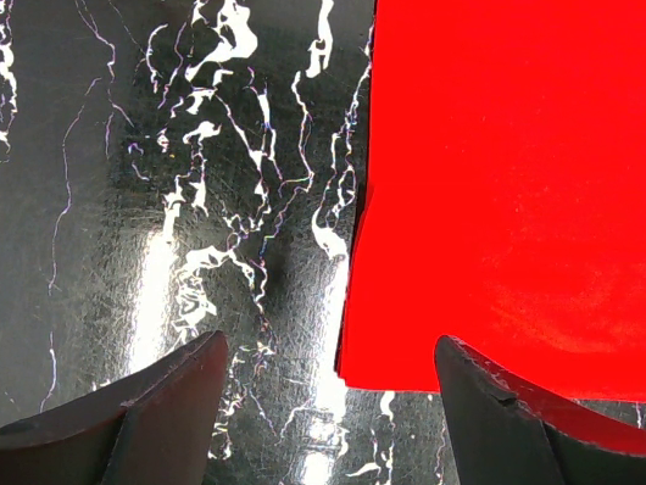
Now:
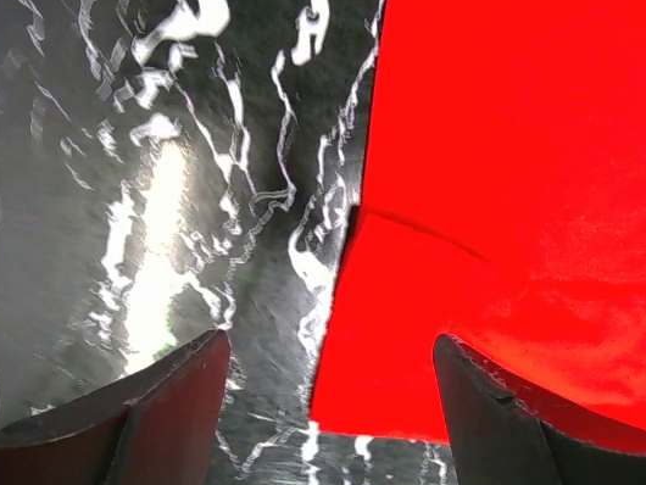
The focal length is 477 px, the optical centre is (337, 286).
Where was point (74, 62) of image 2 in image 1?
[139, 83]
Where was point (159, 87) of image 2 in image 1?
[203, 97]
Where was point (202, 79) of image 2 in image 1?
[238, 91]
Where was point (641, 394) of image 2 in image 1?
[621, 341]
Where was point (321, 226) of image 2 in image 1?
[336, 204]
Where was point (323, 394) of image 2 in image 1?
[349, 353]
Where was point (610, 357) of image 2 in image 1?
[592, 309]
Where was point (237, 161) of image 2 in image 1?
[266, 153]
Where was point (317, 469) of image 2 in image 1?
[347, 432]
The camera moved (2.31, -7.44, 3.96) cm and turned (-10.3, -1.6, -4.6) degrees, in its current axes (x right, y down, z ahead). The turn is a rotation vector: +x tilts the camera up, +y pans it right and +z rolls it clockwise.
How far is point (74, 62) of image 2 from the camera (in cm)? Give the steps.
Same point in image 1: (139, 83)
Lens distortion: small
Without the rotation = (139, 83) rotated by (10.3, 1.6, 4.6) degrees = (157, -42)
Parallax in y = -42 - 62 = -104 px
Pixels from centre = -42 - 286 = -328 px
Depth = (focal length × move down - pixels from centre × move ahead) / parallax = (477 × (-7.44) - (-328) × 3.96) / (-104) = (-3548.88 - (-1298.88)) / (-104) = -2250 / (-104) = 21.6 cm
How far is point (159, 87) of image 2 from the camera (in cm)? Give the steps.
Same point in image 1: (203, 97)
Lens distortion: small
Without the rotation = (203, 97) rotated by (10.3, 1.6, 4.6) degrees = (226, -20)
Parallax in y = -20 - 87 = -107 px
Pixels from centre = -20 - 286 = -306 px
Depth = (focal length × move down - pixels from centre × move ahead) / parallax = (477 × (-7.44) - (-306) × 3.96) / (-107) = (-3548.88 - (-1211.76)) / (-107) = -2337.12 / (-107) = 21.8 cm
